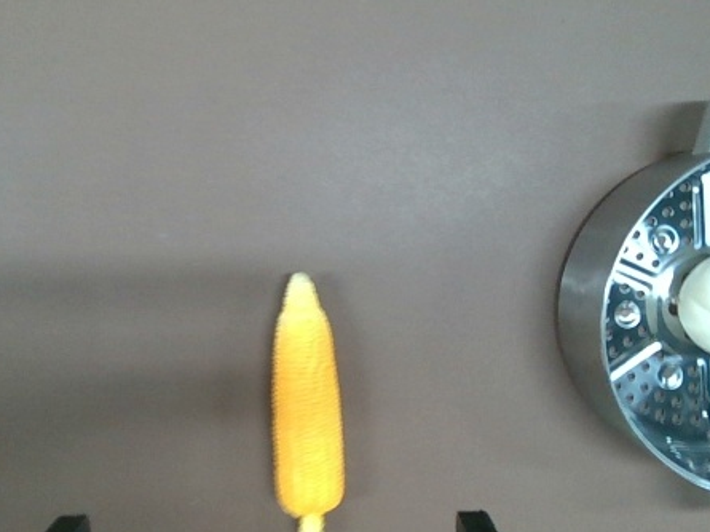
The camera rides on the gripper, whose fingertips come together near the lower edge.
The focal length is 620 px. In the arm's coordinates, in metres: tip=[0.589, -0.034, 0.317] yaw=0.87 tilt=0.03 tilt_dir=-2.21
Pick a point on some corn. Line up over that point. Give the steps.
Corn: pixel (307, 397)
Spot straight below the gripper: (309, 333)
Error right in the image: about -0.002 m
Error up in the image: about -0.045 m
Image right, in the arm's axes = (cos(yaw), sin(yaw)) = (cos(0.87), sin(0.87)) = (0.645, 0.764)
Image up, in the arm's axes = (-sin(yaw), cos(yaw)) = (-0.764, 0.645)
Move = error right * image right + error up * image up = -0.002 * (0.645, 0.764) + (-0.045) * (-0.764, 0.645) = (0.033, -0.031) m
Target = tip + move = (0.589, -0.034) + (0.033, -0.031) = (0.622, -0.065) m
Distance to move = sqrt(0.033^2 + (-0.031)^2) = 0.045 m
Lined up before moving (within 0.02 m)? 0.045 >= 0.02, so no
